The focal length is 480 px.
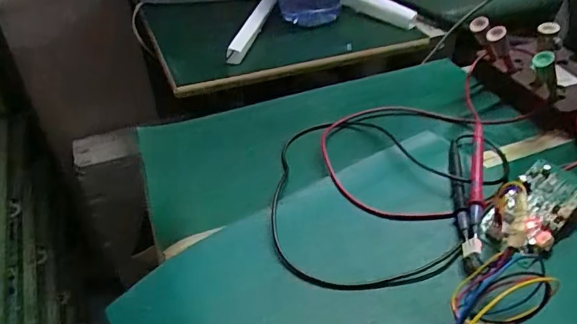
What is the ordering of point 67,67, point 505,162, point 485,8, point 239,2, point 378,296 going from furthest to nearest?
point 67,67, point 239,2, point 485,8, point 505,162, point 378,296

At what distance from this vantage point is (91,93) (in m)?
1.11

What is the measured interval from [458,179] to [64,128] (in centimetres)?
101.3

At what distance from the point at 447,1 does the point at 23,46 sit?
0.87 meters

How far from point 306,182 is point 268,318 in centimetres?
13.2

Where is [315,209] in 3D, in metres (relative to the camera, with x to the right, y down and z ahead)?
(0.024, 0.042, 0.424)

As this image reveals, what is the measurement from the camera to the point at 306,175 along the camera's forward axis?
44.8cm

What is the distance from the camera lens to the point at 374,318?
1.131 feet

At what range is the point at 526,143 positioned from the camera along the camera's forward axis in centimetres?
48.5

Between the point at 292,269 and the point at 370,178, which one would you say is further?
the point at 370,178

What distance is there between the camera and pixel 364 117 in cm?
52.7

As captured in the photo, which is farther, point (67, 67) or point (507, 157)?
point (67, 67)

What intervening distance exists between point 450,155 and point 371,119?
0.10m

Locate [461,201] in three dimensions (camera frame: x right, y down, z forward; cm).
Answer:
(14.9, 3.4, 41.3)

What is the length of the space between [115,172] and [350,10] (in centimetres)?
66.4

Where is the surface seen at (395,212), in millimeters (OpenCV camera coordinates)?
(94, 44, 420)

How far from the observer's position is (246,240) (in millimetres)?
393

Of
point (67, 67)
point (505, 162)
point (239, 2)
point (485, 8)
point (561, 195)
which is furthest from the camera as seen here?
point (67, 67)

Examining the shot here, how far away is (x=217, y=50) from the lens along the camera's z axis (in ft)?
3.60

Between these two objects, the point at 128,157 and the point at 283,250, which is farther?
the point at 128,157

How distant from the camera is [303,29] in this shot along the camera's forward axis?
0.78 metres

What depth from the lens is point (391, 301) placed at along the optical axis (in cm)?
35.4

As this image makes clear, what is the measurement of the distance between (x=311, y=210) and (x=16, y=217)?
2.027 ft
